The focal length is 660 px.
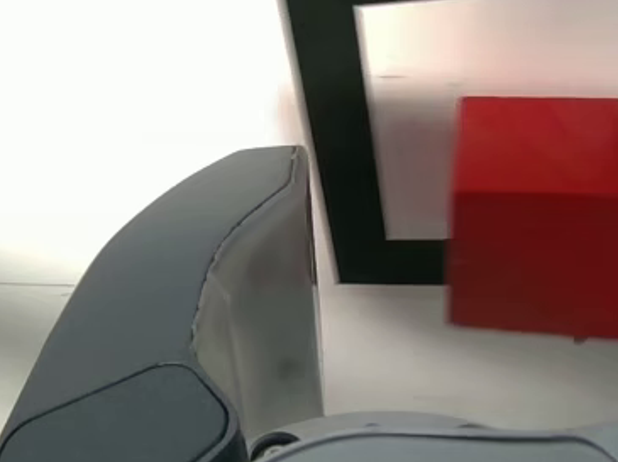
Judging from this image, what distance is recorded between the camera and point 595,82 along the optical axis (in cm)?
15.2

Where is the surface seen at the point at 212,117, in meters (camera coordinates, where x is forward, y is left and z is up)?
(0.180, 0.026, 0.031)

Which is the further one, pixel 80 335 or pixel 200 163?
pixel 200 163

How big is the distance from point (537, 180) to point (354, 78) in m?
0.055

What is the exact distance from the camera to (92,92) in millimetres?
183

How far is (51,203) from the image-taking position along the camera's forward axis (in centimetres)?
21.5

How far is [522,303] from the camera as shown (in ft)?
0.479

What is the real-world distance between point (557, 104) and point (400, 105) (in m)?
0.037

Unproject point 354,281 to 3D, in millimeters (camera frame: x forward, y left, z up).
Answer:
(209, -14, -16)

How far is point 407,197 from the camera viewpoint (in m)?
0.184

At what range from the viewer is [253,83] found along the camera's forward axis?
17.1 cm

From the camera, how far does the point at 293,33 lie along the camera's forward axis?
16.0 cm

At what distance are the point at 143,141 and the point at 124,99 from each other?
14 mm

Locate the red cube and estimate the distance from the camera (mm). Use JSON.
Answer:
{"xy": [549, 222], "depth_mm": 132}

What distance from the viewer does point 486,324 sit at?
0.152m

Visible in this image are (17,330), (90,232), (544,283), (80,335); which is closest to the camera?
(80,335)

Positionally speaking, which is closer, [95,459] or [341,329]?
[95,459]

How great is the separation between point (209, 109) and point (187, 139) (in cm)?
1.3
